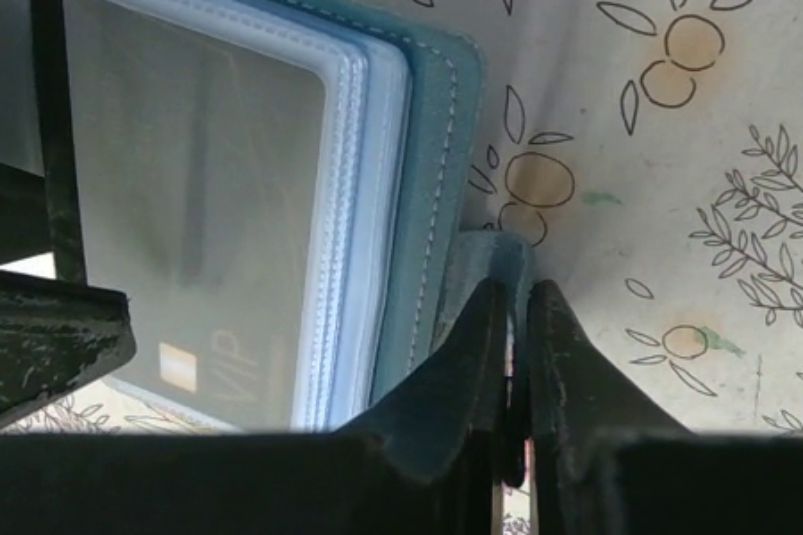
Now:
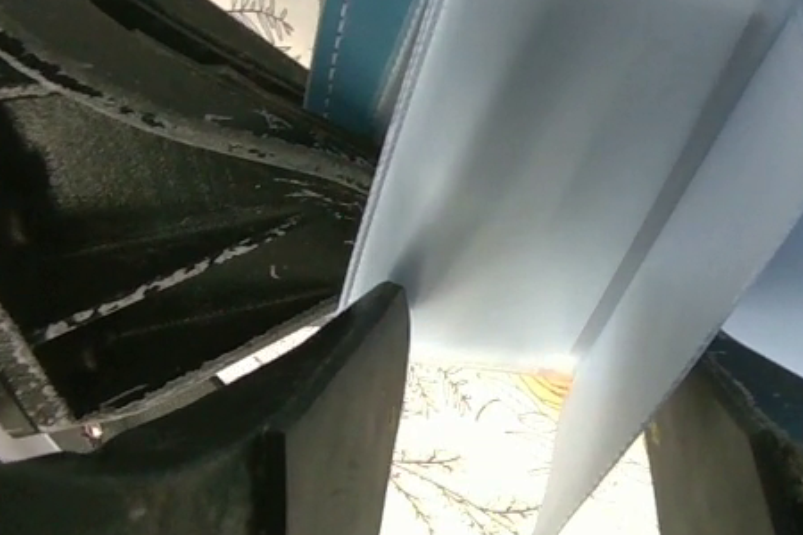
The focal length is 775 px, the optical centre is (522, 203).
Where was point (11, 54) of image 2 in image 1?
out of view
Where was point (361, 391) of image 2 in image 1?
on the gripper
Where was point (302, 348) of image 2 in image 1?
on the gripper
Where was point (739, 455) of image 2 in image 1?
on the gripper
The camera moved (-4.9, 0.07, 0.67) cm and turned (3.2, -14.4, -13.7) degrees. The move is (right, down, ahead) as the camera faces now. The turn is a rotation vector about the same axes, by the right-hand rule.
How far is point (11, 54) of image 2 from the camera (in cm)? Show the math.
Match in image 1: out of view, so can't triangulate
Estimated depth ≈ 8.7 cm
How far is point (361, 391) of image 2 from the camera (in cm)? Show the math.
Match in image 1: it moves with the camera, so can't triangulate
Estimated depth ≈ 10.2 cm
